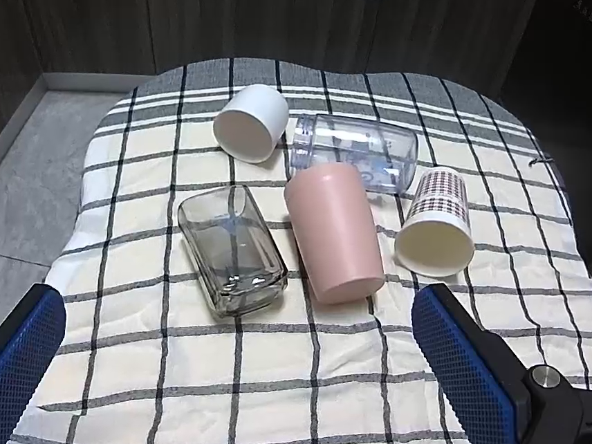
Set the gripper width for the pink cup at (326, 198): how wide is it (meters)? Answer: 0.068 m
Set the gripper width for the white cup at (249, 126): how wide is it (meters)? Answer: 0.085 m
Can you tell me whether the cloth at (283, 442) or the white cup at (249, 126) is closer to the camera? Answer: the cloth
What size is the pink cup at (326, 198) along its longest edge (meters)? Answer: 0.119 m
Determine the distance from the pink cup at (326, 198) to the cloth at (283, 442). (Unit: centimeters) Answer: 20.2 cm
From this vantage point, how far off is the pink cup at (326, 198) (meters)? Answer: 0.352 m
